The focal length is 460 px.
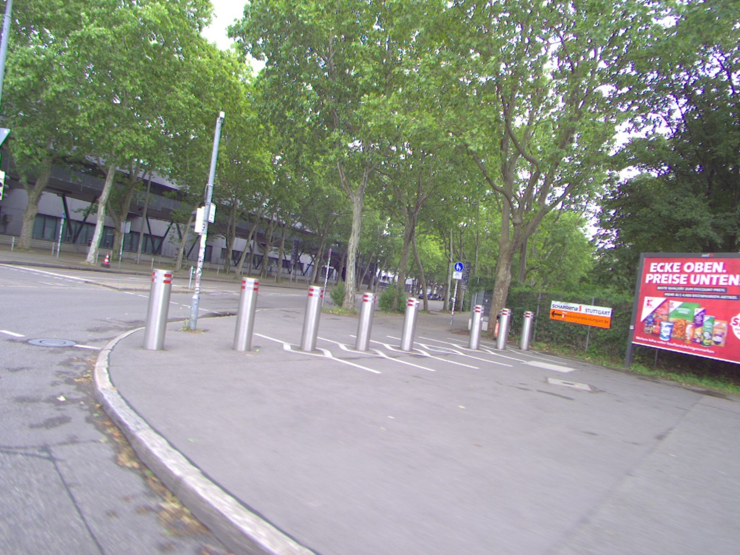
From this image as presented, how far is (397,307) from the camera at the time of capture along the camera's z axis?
2857cm

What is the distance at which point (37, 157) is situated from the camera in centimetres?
2975

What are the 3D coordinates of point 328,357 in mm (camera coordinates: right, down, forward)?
(-816, 1528, 8953)

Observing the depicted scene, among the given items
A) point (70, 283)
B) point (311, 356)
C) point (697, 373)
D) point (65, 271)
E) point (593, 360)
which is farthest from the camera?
point (65, 271)

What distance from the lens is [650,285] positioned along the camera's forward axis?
13.8 meters

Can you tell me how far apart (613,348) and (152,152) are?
26.7 metres

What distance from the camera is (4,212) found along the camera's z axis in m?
46.9

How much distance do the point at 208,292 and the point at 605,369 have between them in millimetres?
17697

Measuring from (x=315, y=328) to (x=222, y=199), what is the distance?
48682 mm

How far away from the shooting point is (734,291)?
38.7ft

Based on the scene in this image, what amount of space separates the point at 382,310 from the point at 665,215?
1569 cm

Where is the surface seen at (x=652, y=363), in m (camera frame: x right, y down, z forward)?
(9.04, 2.64, 14.50)

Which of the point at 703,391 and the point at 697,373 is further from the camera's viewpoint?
the point at 697,373

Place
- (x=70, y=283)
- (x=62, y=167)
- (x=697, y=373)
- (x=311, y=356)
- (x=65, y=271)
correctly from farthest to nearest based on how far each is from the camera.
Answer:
1. (x=62, y=167)
2. (x=65, y=271)
3. (x=70, y=283)
4. (x=697, y=373)
5. (x=311, y=356)

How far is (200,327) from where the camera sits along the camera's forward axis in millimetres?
11156

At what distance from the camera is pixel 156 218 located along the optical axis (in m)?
58.1

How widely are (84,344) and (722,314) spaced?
1474 cm

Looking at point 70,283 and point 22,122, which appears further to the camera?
point 22,122

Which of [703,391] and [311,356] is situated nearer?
[311,356]

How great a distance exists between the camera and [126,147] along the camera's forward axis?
25.9 metres

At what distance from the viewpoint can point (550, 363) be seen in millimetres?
12627

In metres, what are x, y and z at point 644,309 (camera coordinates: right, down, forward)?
(8.37, 0.96, 13.92)

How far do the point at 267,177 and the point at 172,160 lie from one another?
335 inches
